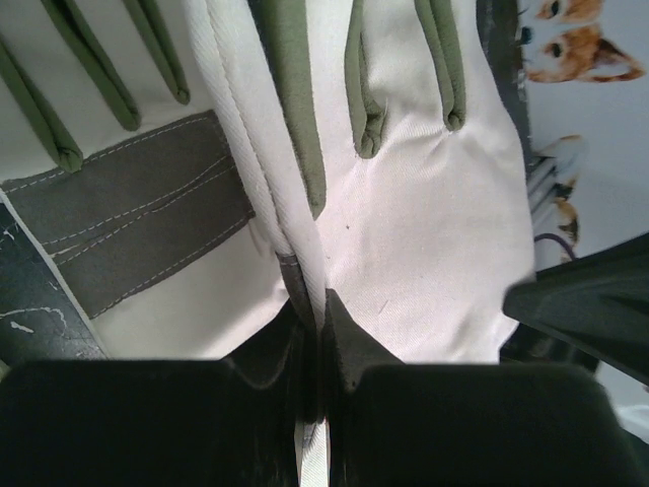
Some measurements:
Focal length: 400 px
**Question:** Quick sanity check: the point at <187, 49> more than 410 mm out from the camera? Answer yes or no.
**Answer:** No

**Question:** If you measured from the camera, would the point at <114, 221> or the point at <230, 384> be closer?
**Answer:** point at <230, 384>

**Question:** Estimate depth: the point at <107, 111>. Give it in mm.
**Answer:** 204

